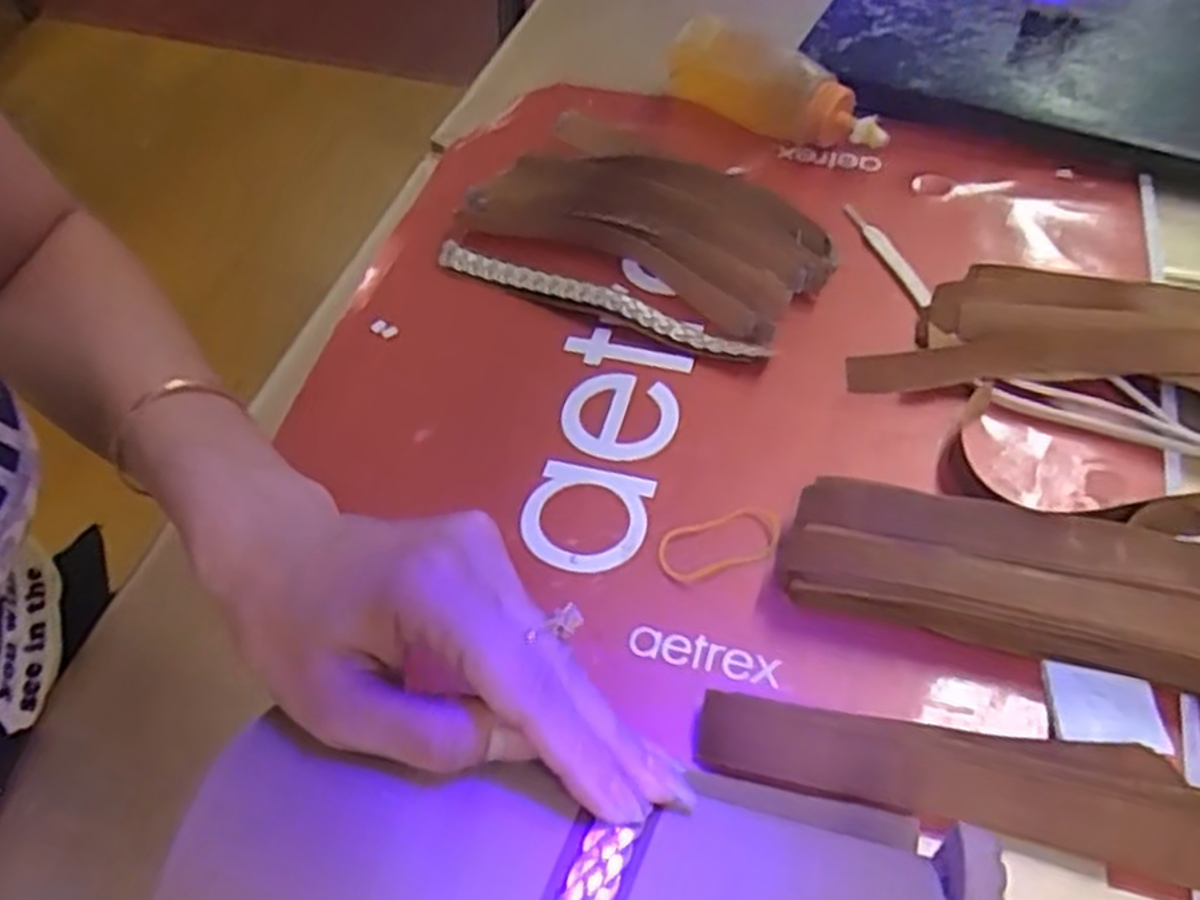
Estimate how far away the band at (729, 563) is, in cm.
40.1
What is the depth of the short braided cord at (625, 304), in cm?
48.5
